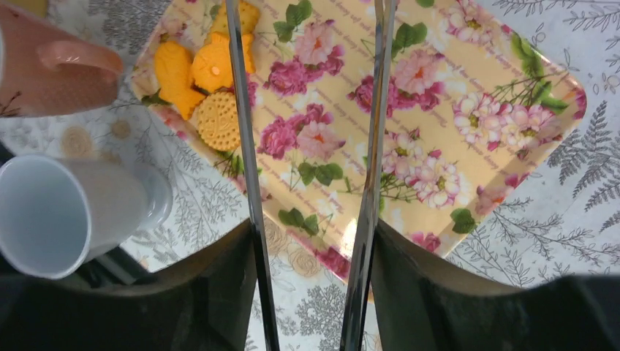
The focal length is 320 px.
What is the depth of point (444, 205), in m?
0.242
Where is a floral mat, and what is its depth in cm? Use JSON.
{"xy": [468, 81], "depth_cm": 22.7}
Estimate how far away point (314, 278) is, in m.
0.275
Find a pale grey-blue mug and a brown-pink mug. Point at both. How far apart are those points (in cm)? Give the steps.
Pale grey-blue mug: pixel (58, 212), depth: about 24.7 cm
Brown-pink mug: pixel (43, 69), depth: about 21.5 cm
Difference across the image: about 10.3 cm
Depth difference = 24.7 - 21.5 = 3.2 cm
Total distance = sqrt(difference across the image^2 + depth difference^2) = sqrt(10.3^2 + 3.2^2) = 10.8 cm
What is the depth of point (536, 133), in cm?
22.2
